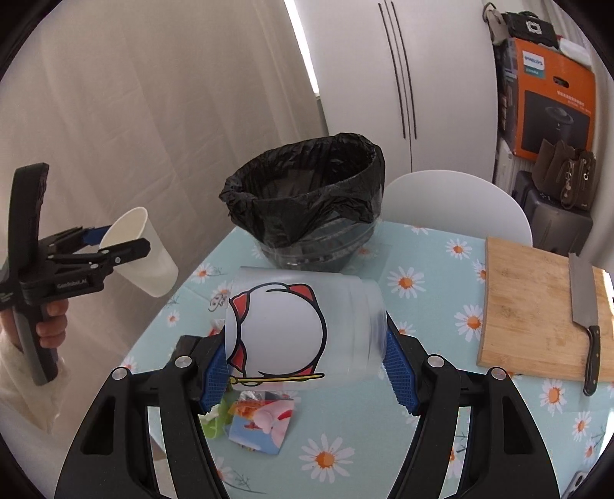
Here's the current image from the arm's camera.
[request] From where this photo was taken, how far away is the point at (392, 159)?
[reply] about 1.247 m
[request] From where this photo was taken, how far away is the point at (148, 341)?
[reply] about 0.401 m
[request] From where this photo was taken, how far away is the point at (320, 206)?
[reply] about 0.269 m
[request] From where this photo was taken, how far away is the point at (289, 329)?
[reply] about 0.090 m
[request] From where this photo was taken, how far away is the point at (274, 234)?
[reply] about 0.311 m
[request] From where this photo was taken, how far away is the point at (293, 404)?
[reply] about 0.248 m
